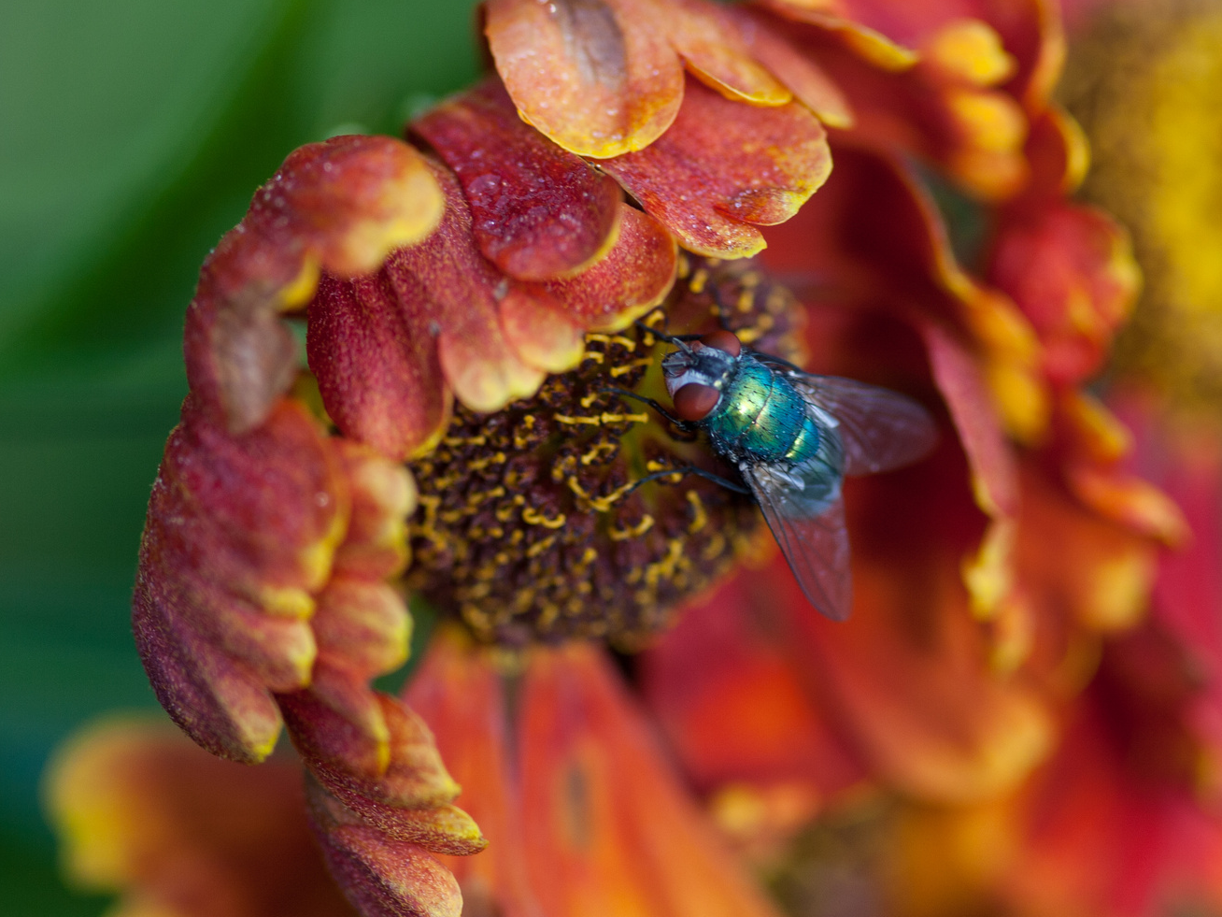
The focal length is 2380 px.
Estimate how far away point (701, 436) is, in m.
0.083
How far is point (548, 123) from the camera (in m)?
0.073
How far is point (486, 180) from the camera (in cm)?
7.3
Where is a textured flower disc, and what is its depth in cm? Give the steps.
Pixel: (576, 494)
Edges: (461, 618), (783, 291)
Size in pixels = √((783 − 461)² + (618 − 291)²) = 459 px
Actual size ≈ 1.6 cm
Depth = focal length × actual size ÷ size in pixels = 2380 × 1.6 ÷ 459 = 8.3 cm
